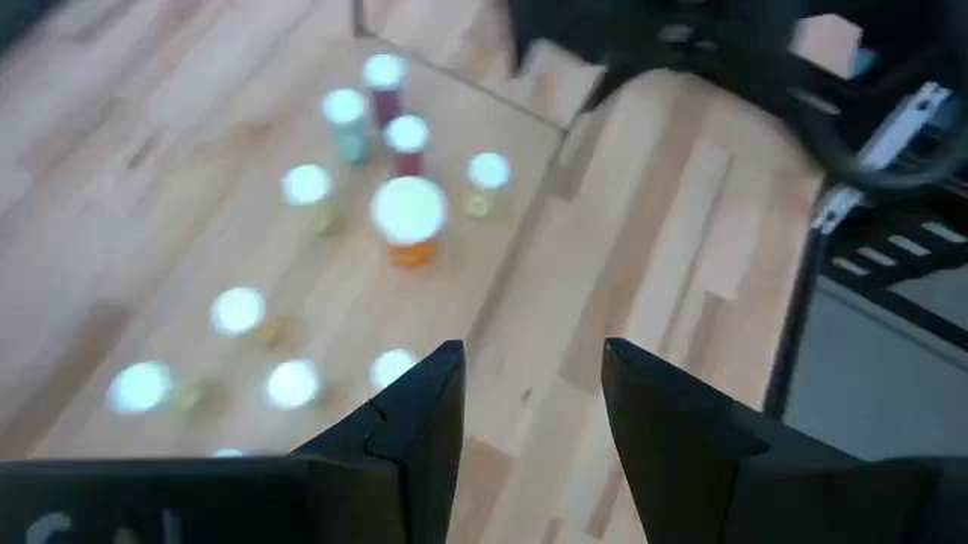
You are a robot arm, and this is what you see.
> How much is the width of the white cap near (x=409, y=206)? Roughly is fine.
2 inches
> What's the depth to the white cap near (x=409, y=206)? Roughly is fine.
12 inches
